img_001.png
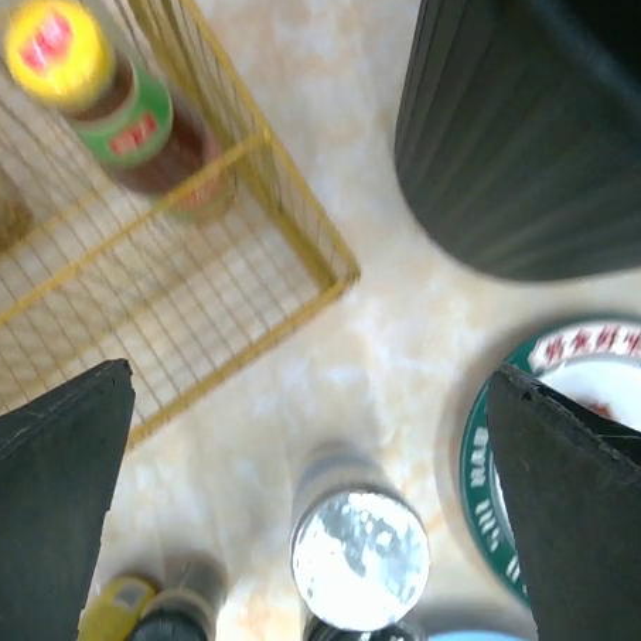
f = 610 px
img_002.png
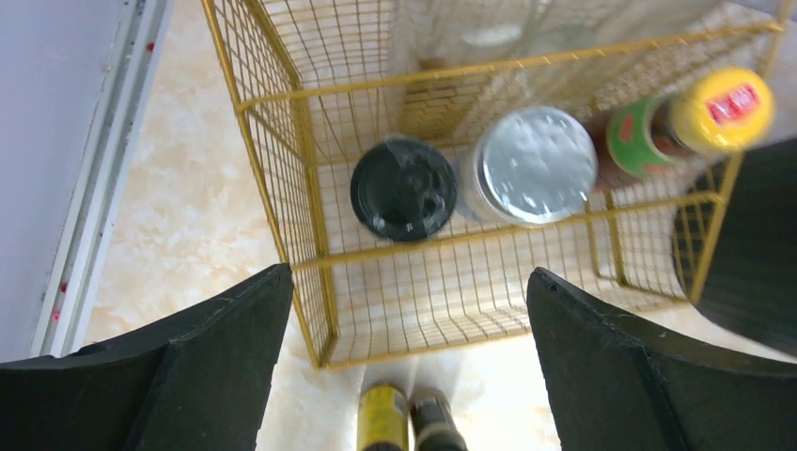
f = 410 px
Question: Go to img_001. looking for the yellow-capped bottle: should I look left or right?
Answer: Left

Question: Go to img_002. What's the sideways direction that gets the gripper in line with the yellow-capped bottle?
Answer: Right

